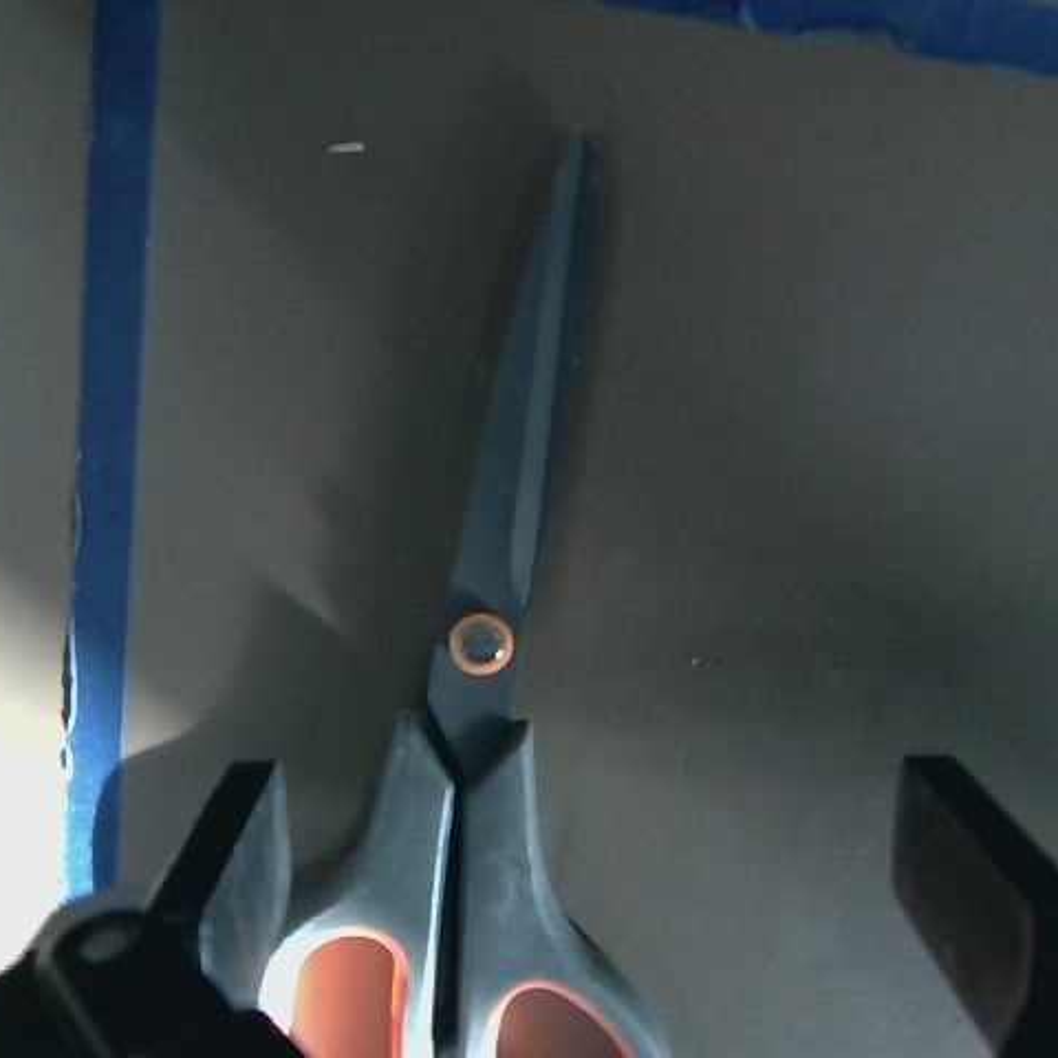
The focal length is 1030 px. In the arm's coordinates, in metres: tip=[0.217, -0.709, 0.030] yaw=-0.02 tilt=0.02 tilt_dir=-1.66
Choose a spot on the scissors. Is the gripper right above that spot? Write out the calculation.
Scissors: pixel (437, 946)
Spot straight below the gripper: (583, 714)
Gap right in the image ~ -0.026 m
Gap up in the image ~ -0.038 m
Image right, in the arm's axes = (cos(yaw), sin(yaw)) = (cos(-0.02), sin(-0.02)) = (1.000, -0.020)
Image up, in the arm's axes = (-sin(yaw), cos(yaw)) = (0.020, 1.000)
Move = gap right * image right + gap up * image up = -0.026 * (1.000, -0.020) + (-0.038) * (0.020, 1.000) = (-0.027, -0.037) m
New position = tip + move = (0.217, -0.709) + (-0.027, -0.037) = (0.190, -0.746) m
Distance to move = sqrt((-0.027)**2 + (-0.037)**2) = 0.046 m
Lined up (within 0.02 m)? 0.046 >= 0.02, so no
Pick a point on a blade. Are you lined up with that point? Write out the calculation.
Blade: pixel (490, 583)
Spot straight below the gripper: (583, 714)
Gap right in the image ~ -0.016 m
Gap up in the image ~ 0.026 m
Image right, in the arm's axes = (cos(yaw), sin(yaw)) = (cos(-0.02), sin(-0.02)) = (1.000, -0.020)
Image up, in the arm's axes = (-sin(yaw), cos(yaw)) = (0.020, 1.000)
Move = gap right * image right + gap up * image up = -0.016 * (1.000, -0.020) + 0.026 * (0.020, 1.000) = (-0.015, 0.026) m
New position = tip + move = (0.217, -0.709) + (-0.015, 0.026) = (0.202, -0.683) m
Distance to move = sqrt((-0.015)**2 + 0.026**2) = 0.030 m
Lined up (within 0.02 m)? 0.030 >= 0.02, so no
